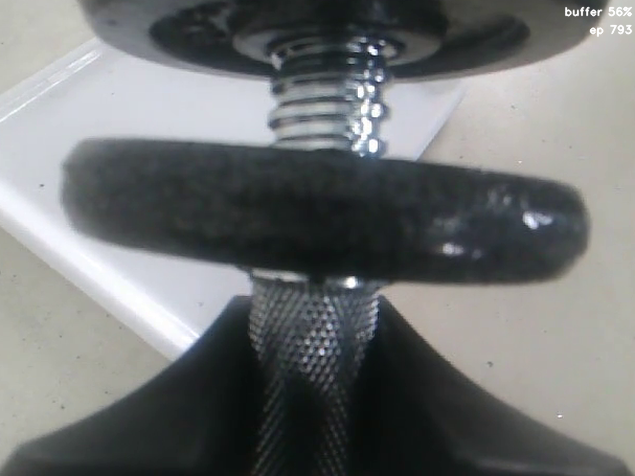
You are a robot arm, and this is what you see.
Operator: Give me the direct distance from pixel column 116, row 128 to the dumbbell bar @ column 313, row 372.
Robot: 10.1 in
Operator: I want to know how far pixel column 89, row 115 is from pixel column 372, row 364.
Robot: 10.6 in
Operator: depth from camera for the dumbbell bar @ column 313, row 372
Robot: 3.6 in
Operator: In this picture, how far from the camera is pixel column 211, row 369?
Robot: 3.3 in
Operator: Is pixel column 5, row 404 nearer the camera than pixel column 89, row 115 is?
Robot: Yes
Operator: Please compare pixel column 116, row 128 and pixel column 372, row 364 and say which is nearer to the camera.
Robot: Pixel column 372, row 364
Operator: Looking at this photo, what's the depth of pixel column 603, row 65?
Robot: 14.7 in
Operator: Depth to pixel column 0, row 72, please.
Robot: 12.3 in
